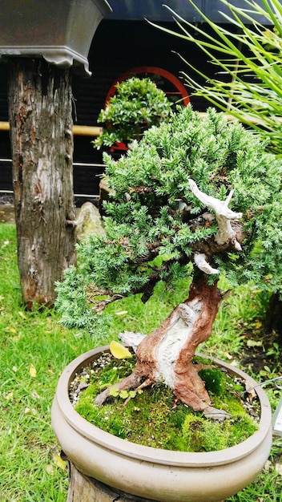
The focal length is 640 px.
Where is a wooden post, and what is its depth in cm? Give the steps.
Pixel: (42, 173)
Endpoints: (39, 58), (44, 303)
Apparent size = sqrt((44 - 39)^2 + (303 - 58)^2) = 245 px
Actual size: about 78.9 cm
Depth = focal length * actual size / apparent size = 640 * 78.9 / 245 = 206.1 cm
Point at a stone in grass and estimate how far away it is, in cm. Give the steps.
Pixel: (88, 222)
Endpoints: (83, 240), (90, 202)
Apparent size = sqrt((90 - 83)^2 + (240 - 202)^2) = 39 px
Actual size: about 17.7 cm
Depth = focal length * actual size / apparent size = 640 * 17.7 / 39 = 290.5 cm
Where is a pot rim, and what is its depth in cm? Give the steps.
Pixel: (151, 451)
Endpoints: (58, 406), (260, 441)
Apparent size = sqrt((260 - 58)^2 + (441 - 406)^2) = 205 px
Actual size: about 38.8 cm
Depth = focal length * actual size / apparent size = 640 * 38.8 / 205 = 121.1 cm
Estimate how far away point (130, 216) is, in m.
1.298
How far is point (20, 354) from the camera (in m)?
1.875
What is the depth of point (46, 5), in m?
1.817
